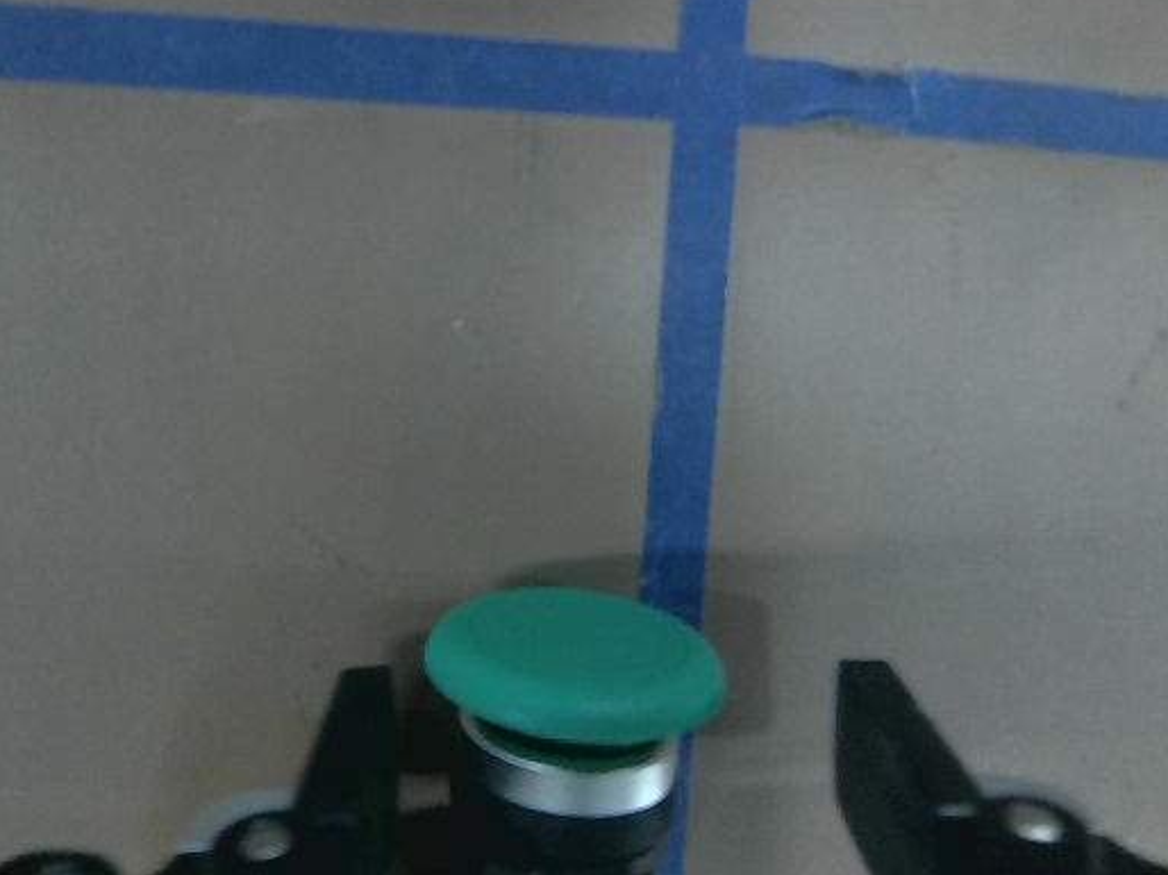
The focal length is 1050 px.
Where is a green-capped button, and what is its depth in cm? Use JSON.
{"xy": [576, 667], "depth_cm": 12.9}
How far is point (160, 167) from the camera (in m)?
0.144
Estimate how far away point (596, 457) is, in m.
0.157
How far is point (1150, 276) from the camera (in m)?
0.168
